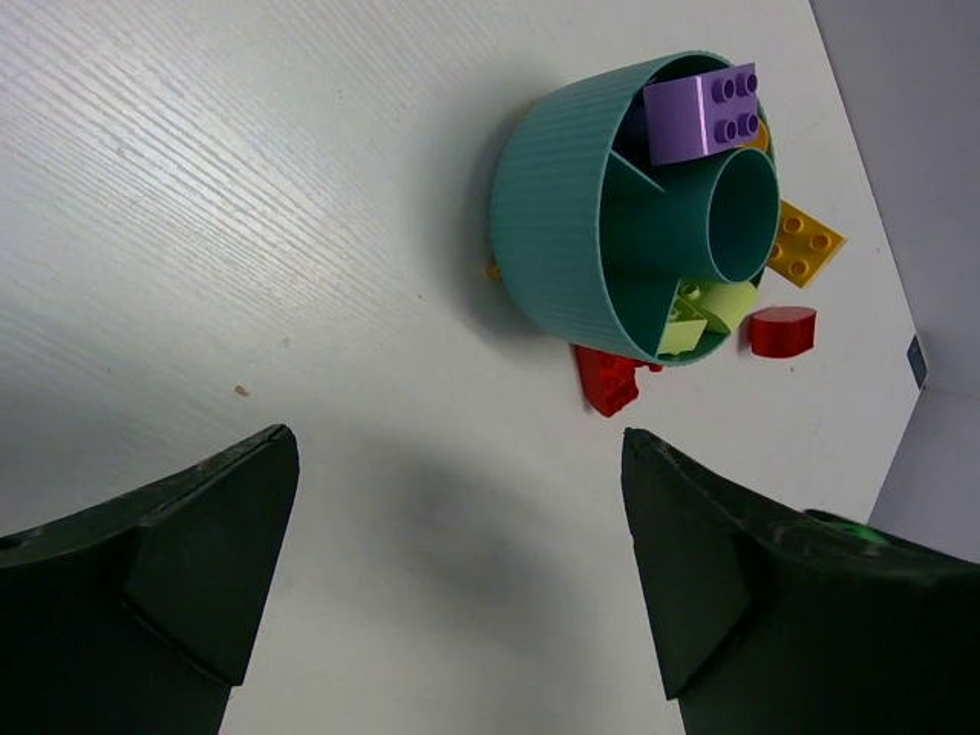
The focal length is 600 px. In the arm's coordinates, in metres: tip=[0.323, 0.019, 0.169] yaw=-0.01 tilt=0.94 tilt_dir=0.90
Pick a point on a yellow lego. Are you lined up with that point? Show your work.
Yellow lego: at (807, 244)
Spot straight below the gripper: (244, 358)
Offset right in the image ≈ 0.246 m
Offset up in the image ≈ 0.050 m
Image right, in the arm's axes = (cos(yaw), sin(yaw)) = (cos(-0.01), sin(-0.01)) = (1.000, -0.010)
Image up, in the arm's axes = (-sin(yaw), cos(yaw)) = (0.010, 1.000)
Move = offset right · image right + offset up · image up = 0.246 · (1.000, -0.010) + 0.050 · (0.010, 1.000) = (0.246, 0.048) m
New position = tip + move = (0.323, 0.019) + (0.246, 0.048) = (0.569, 0.067) m
Length of the move = √(0.246² + 0.048²) = 0.251 m
Lined up (within 0.02 m)? 0.251 ≥ 0.02, so no
